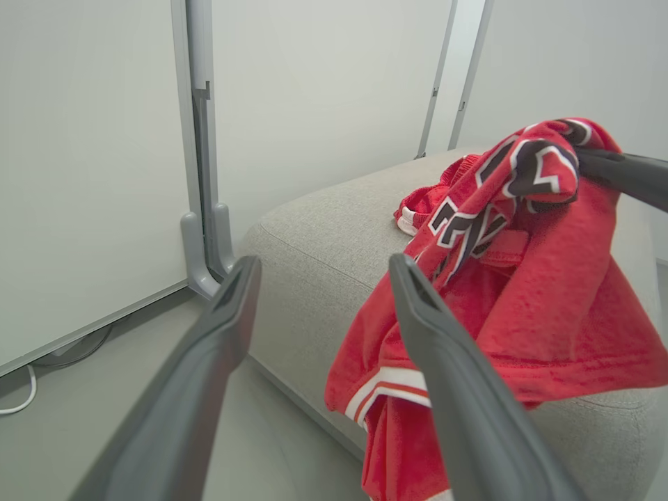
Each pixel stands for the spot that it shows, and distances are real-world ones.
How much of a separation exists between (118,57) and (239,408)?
0.62 meters

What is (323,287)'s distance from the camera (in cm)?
42.5

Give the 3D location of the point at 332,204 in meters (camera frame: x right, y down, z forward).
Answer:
(-0.002, -0.074, 0.545)

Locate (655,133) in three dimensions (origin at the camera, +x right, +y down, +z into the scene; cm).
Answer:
(104.0, -37.6, 104.0)

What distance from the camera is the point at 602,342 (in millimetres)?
159

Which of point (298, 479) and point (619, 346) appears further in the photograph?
point (298, 479)

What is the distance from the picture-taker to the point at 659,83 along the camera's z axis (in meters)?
0.99

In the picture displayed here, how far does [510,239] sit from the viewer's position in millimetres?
173

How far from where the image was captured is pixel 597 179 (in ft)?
0.53

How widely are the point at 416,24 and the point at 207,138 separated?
2.863 ft

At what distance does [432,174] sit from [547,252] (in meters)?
0.58

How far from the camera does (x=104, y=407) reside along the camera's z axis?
1.924 feet

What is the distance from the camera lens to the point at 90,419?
56.6 centimetres

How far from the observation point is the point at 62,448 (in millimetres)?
520

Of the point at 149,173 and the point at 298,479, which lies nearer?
the point at 298,479

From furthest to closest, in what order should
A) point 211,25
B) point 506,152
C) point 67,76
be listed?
point 211,25
point 67,76
point 506,152

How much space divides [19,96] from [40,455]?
1.736 feet

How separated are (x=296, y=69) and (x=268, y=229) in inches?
19.44

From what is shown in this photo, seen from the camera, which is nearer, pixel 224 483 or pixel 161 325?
pixel 224 483

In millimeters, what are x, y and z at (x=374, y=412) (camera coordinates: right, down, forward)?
(28, 114, 240)

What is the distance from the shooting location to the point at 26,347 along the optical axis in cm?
56.4

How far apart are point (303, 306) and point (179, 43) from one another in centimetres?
50.8

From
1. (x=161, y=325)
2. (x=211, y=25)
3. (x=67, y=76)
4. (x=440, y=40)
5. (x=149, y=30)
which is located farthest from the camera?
(x=440, y=40)
